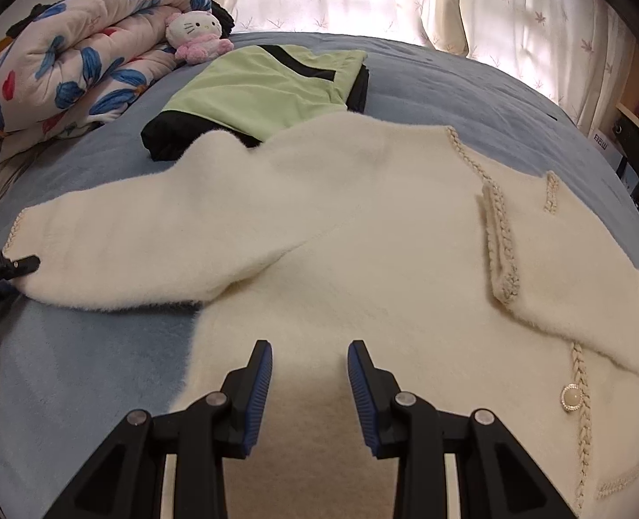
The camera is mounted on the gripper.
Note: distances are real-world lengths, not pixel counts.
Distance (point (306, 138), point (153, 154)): 197 mm
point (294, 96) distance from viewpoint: 295 mm
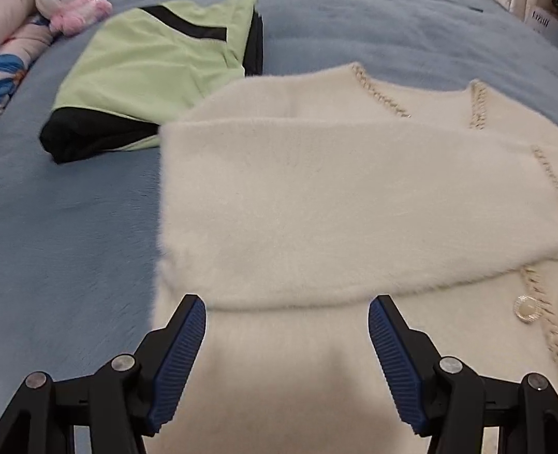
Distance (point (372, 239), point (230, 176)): 128 mm
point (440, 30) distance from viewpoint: 500 mm
